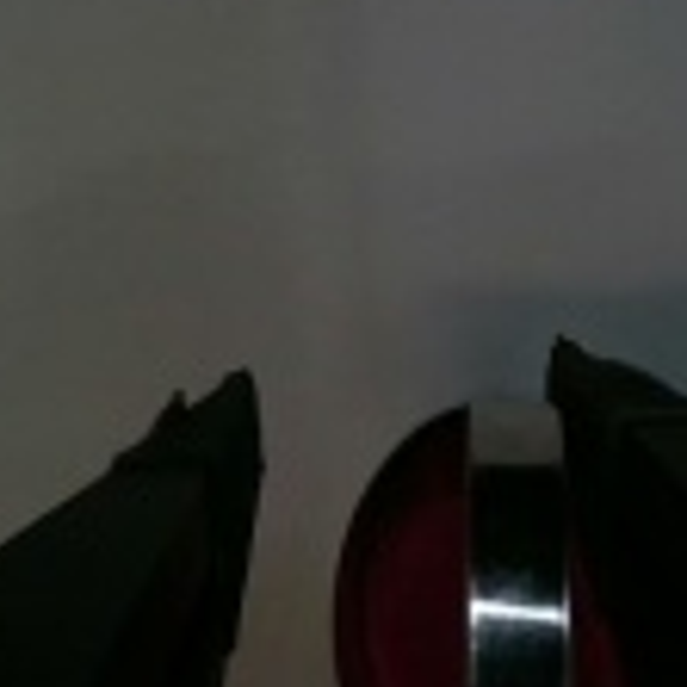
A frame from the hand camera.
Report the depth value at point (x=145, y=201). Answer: I'd say 188 millimeters.
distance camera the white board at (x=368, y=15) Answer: Close to 182 millimeters.
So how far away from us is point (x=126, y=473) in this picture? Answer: Estimated at 113 millimeters.
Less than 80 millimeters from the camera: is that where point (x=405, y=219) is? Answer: No.
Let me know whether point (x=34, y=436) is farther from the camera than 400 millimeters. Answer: No.
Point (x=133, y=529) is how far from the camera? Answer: Estimated at 100 millimeters.
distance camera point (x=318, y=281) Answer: Somewhere near 184 millimeters.
